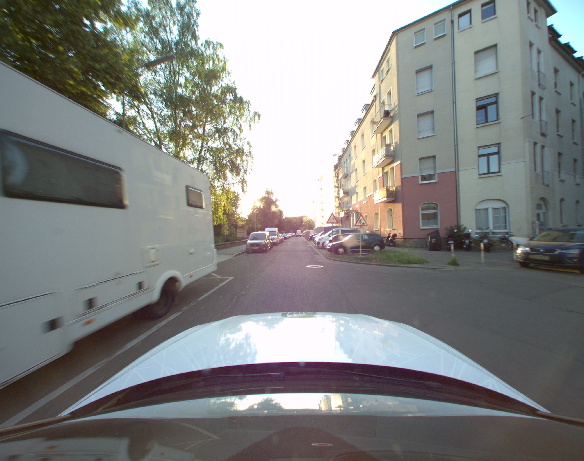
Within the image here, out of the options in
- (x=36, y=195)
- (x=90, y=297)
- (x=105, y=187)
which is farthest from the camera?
(x=105, y=187)

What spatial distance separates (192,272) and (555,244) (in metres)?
11.9

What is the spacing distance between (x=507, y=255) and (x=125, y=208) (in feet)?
52.6

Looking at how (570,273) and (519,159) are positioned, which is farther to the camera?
(519,159)

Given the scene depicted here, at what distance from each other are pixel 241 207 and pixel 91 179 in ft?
217

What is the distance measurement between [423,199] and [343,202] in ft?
83.5

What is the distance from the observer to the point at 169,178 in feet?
14.6

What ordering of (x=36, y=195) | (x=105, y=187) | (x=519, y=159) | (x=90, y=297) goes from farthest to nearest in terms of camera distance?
(x=519, y=159), (x=105, y=187), (x=90, y=297), (x=36, y=195)

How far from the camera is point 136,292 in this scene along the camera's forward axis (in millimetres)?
3330

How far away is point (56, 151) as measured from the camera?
238 centimetres

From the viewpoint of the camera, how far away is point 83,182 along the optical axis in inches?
109

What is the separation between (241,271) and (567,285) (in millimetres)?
10268

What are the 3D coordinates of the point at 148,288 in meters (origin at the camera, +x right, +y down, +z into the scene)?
(-2.45, 0.97, 3.63)

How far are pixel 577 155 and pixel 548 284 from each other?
22.8 metres

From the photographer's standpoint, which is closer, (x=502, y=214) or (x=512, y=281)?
(x=512, y=281)

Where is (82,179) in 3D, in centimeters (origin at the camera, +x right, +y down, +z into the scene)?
(-267, -61, 274)

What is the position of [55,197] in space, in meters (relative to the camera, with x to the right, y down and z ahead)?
(-2.67, -0.34, 2.42)

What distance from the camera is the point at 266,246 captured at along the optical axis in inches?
722

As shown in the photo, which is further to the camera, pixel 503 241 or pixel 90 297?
pixel 503 241

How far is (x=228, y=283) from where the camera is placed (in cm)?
704

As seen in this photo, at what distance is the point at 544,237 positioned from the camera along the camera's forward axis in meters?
8.48

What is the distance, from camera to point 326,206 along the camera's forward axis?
185 feet

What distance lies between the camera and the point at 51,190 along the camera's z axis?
7.81 feet
